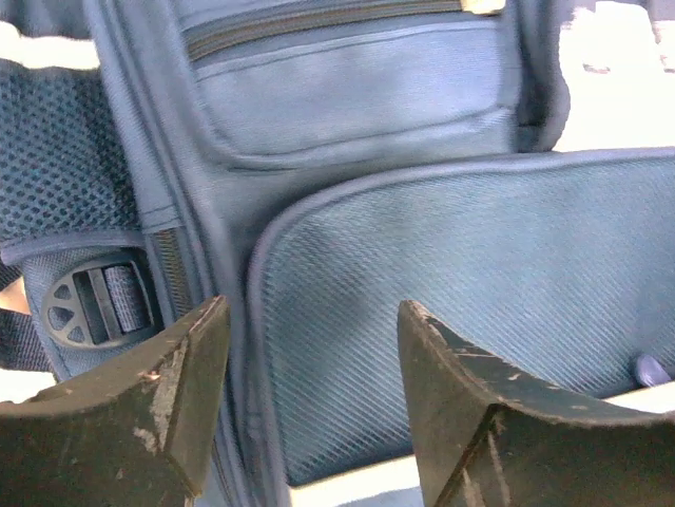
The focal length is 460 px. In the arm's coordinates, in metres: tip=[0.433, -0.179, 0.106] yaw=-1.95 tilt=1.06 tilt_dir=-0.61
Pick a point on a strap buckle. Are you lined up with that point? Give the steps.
Strap buckle: pixel (99, 305)
Spot straight below the gripper: (310, 312)
Error right in the picture ~ -0.064 m
Error up in the picture ~ 0.002 m
Picture right, in the arm's axes = (cos(yaw), sin(yaw)) = (cos(-1.95), sin(-1.95)) = (-0.370, -0.929)
Picture up, in the arm's axes = (-sin(yaw), cos(yaw)) = (0.929, -0.370)
Move = error right * picture right + error up * picture up = -0.064 * (-0.370, -0.929) + 0.002 * (0.929, -0.370) = (0.026, 0.059) m
New position = tip + move = (0.433, -0.179) + (0.026, 0.059) = (0.459, -0.120) m
Distance to move = sqrt(0.026**2 + 0.059**2) = 0.064 m
Lined up (within 0.02 m)? 0.064 >= 0.02, so no
